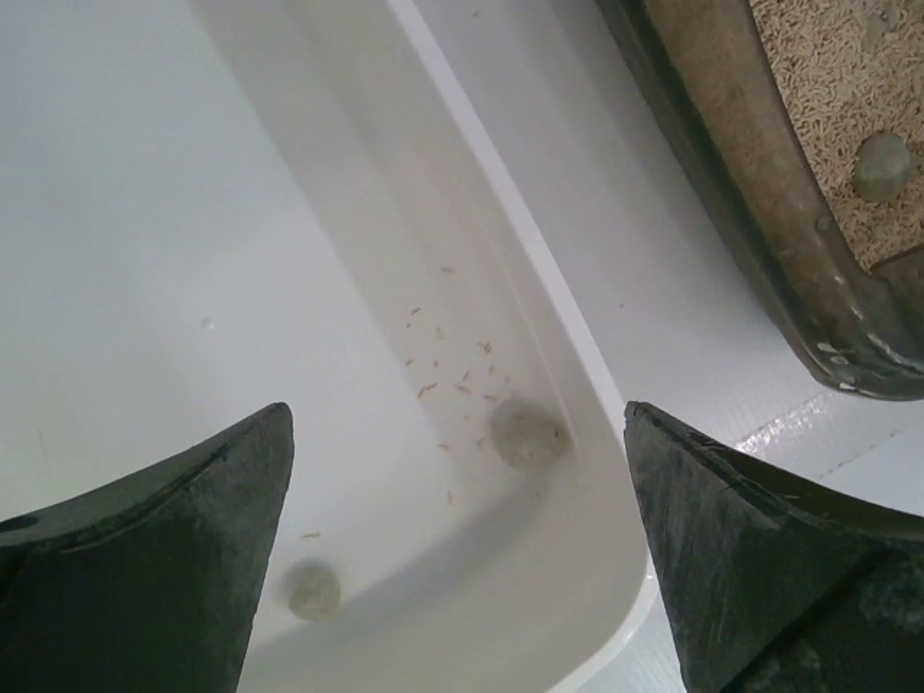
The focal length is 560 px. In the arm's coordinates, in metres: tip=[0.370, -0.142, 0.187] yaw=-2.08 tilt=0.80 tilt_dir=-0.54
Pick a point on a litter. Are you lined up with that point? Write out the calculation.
Litter: at (882, 165)
Going straight down, the gripper lands at: (452, 356)
Gap right in the picture ~ 0.231 m
Gap up in the picture ~ 0.101 m
Picture right, in the arm's axes = (cos(yaw), sin(yaw)) = (cos(-2.08), sin(-2.08)) = (-0.487, -0.873)
Picture up, in the arm's axes = (-sin(yaw), cos(yaw)) = (0.873, -0.487)
Move = gap right * picture right + gap up * picture up = 0.231 * (-0.487, -0.873) + 0.101 * (0.873, -0.487) = (-0.024, -0.251) m
Goal = tip + move = (0.370, -0.142) + (-0.024, -0.251) = (0.346, -0.393) m
Length of the move = sqrt((-0.024)**2 + (-0.251)**2) = 0.252 m
Lined up (within 0.02 m)? 0.252 >= 0.02, so no
